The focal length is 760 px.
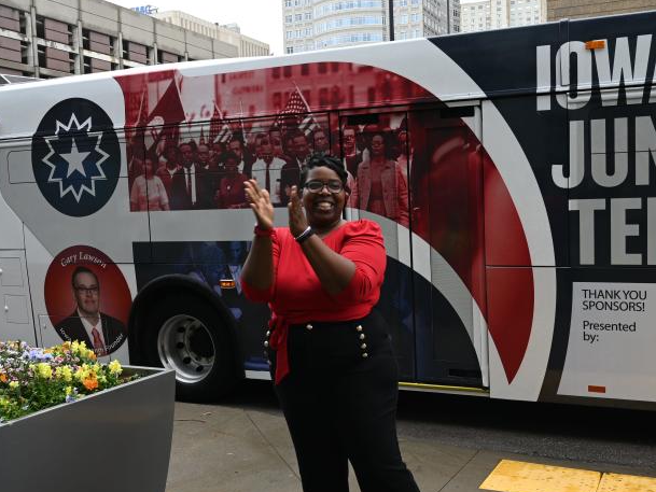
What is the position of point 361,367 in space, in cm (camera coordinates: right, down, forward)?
(13, 46, 290)

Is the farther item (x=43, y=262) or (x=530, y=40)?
(x=43, y=262)

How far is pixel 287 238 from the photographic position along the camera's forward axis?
3.05 metres

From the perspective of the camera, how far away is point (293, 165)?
613 centimetres

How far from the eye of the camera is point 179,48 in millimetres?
78613

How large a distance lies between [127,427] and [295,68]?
11.2 ft

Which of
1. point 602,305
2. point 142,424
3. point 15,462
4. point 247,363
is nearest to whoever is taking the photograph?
point 15,462

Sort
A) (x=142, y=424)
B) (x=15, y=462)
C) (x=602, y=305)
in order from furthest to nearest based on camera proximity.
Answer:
(x=602, y=305) → (x=142, y=424) → (x=15, y=462)

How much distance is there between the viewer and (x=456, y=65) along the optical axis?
5484mm

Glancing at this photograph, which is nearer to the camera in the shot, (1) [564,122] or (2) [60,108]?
(1) [564,122]

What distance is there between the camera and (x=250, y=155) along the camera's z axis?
20.8 ft

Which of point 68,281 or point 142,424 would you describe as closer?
point 142,424

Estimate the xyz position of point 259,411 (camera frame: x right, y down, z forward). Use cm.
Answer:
(-57, 139, 644)

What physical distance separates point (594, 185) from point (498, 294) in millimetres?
1012

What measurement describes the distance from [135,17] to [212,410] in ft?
238

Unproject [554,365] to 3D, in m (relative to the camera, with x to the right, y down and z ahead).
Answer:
(1.59, 0.84, 5.27)

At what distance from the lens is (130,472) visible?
12.1 feet

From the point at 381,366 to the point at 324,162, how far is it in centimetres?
82

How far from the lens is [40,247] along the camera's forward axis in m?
7.38

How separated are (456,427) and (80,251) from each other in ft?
12.4

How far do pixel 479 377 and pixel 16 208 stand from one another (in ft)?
15.4

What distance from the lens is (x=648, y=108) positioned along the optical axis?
4890mm

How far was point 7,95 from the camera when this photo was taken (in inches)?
291
